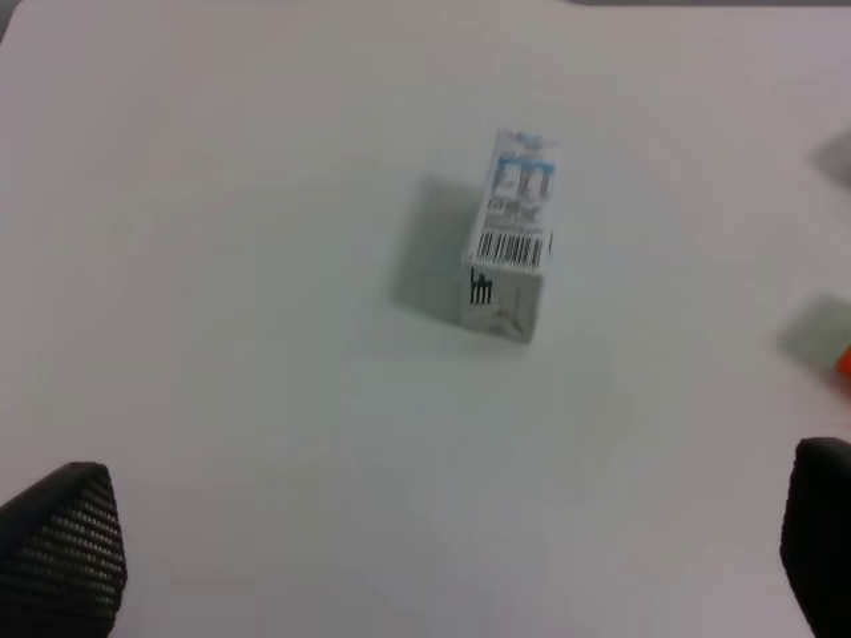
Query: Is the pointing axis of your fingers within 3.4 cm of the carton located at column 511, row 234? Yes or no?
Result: No.
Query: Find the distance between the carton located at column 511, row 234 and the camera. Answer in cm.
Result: 41.0 cm.
